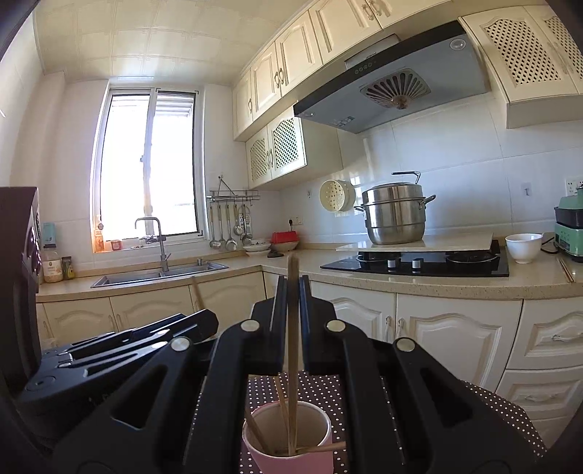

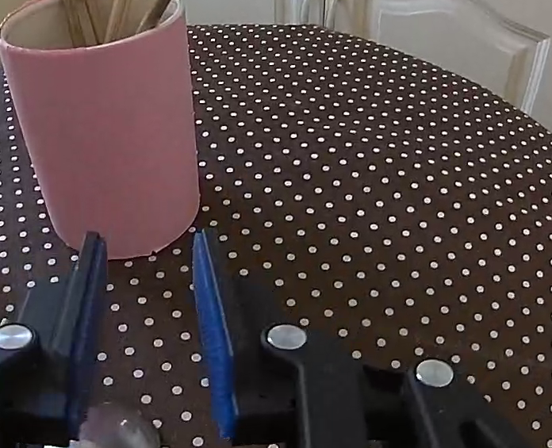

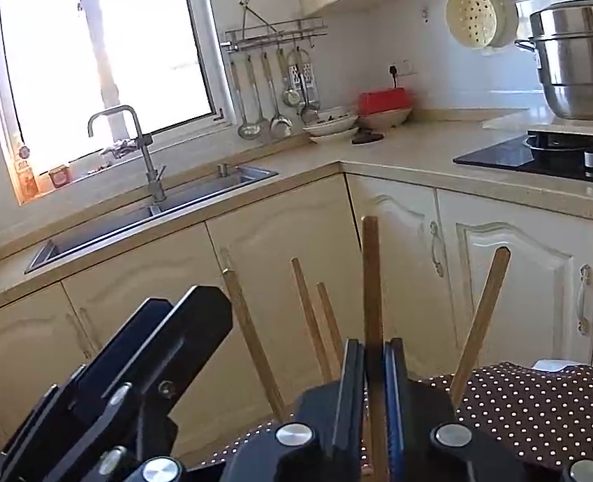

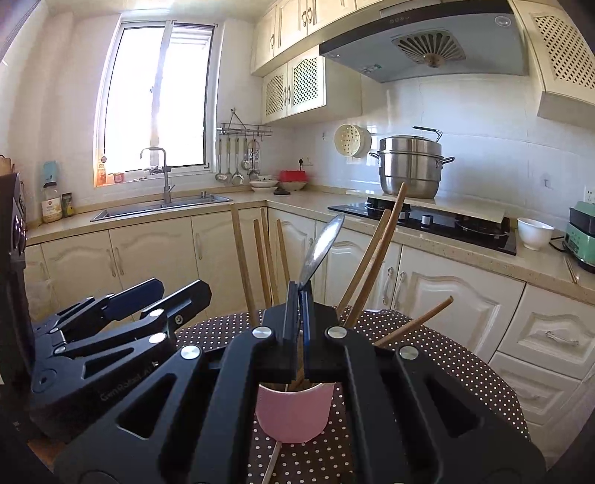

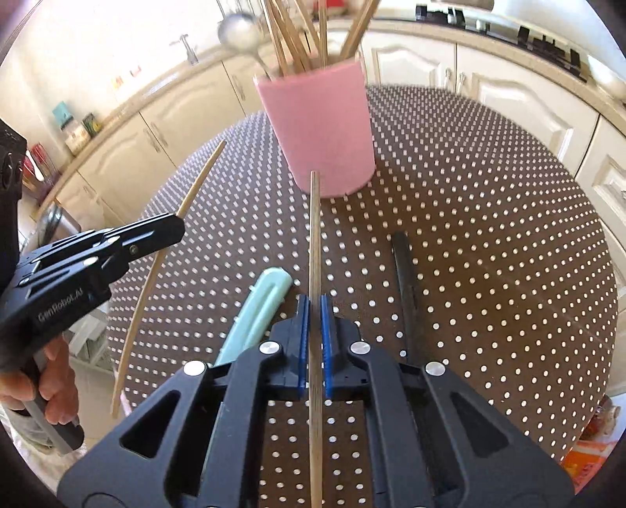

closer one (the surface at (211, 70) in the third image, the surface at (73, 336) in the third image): surface at (73, 336) in the third image
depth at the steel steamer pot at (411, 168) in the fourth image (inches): 31.2
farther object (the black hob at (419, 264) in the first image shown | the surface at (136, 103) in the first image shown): surface at (136, 103) in the first image shown
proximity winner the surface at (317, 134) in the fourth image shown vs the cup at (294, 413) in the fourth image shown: cup at (294, 413) in the fourth image shown
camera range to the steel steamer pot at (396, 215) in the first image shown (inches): 32.6
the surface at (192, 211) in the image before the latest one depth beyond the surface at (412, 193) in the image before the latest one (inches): 8.1
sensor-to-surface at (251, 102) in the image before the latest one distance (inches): 63.7
